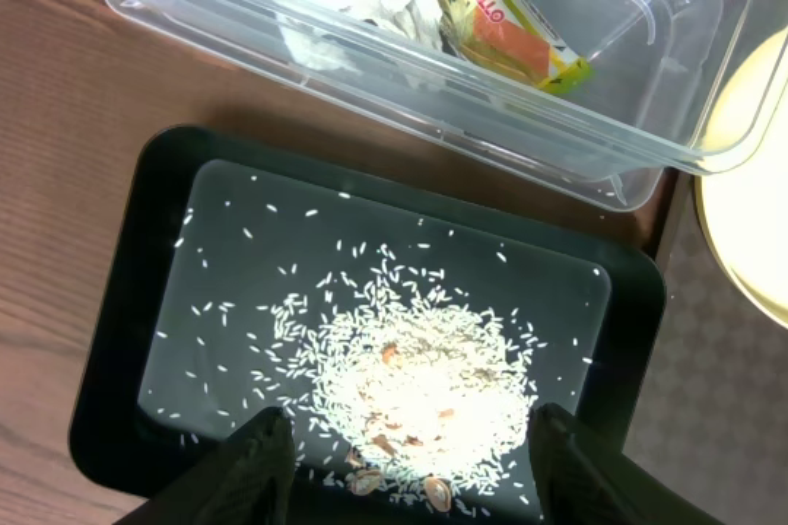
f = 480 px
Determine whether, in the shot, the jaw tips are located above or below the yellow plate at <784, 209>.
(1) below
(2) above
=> (1) below
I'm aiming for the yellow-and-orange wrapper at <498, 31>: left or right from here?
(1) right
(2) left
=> (1) right
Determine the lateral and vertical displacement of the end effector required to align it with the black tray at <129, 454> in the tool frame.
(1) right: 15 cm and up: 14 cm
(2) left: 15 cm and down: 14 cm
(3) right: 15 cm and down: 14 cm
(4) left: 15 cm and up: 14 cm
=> (2) left: 15 cm and down: 14 cm
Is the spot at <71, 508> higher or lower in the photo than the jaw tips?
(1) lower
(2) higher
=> (1) lower
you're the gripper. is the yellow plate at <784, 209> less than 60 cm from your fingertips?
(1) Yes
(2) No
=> (1) Yes
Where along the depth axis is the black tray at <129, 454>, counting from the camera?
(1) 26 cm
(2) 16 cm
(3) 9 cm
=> (1) 26 cm
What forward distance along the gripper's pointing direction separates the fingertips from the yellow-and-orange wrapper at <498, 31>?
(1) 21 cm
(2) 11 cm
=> (1) 21 cm
